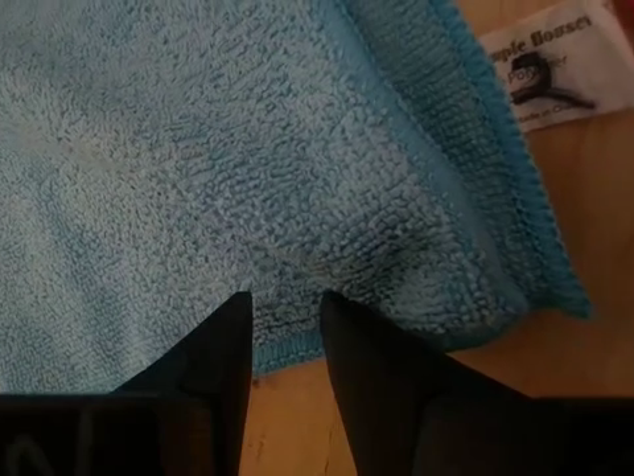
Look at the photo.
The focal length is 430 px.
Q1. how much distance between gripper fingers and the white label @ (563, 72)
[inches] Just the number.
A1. 3.0

